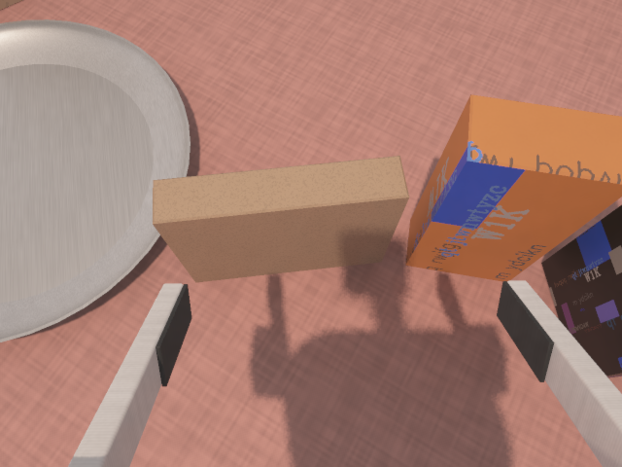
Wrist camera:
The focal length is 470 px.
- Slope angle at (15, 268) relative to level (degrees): 0
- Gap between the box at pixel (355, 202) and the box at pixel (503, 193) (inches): 0.5
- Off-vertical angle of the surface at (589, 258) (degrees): 0
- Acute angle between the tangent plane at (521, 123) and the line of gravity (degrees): 90
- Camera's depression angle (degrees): 67
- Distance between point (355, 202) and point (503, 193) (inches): 2.1
